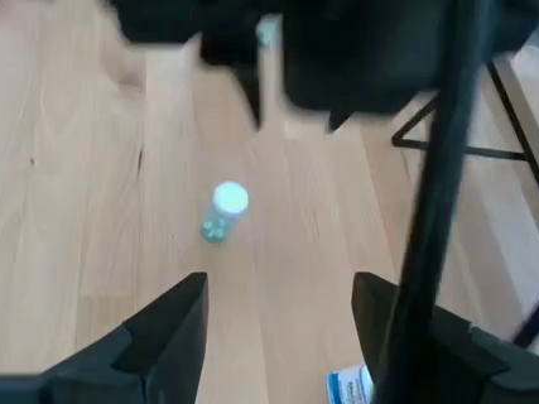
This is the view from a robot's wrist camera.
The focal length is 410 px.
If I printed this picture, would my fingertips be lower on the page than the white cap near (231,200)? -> Yes
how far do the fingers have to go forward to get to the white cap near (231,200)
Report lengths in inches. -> Roughly 7.6 in
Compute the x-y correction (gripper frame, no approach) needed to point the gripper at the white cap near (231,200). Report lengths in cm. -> 1.5 cm to the left, 3.4 cm down
